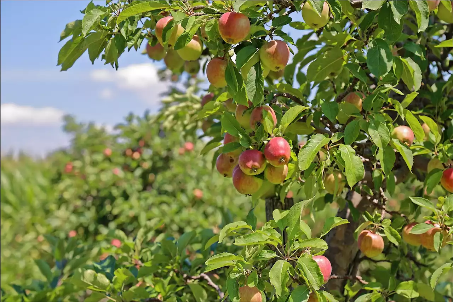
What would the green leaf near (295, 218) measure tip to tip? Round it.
0.1 m.
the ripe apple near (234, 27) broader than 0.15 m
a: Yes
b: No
b: No
